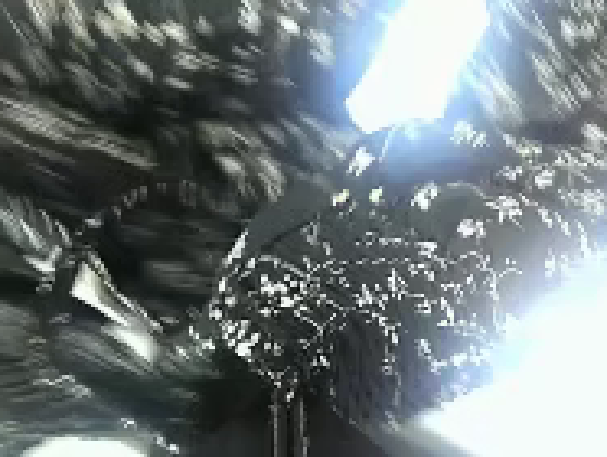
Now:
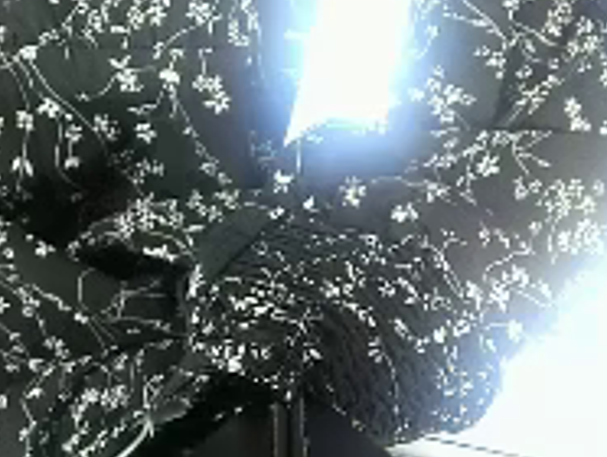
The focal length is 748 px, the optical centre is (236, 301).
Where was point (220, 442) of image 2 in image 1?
on the gripper
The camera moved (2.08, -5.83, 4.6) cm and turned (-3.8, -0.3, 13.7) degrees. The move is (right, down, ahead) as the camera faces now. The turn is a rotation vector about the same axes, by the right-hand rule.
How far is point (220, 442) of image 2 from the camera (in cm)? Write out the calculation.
Match in image 1: it moves with the camera, so can't triangulate
Depth by eye ≈ 13.4 cm
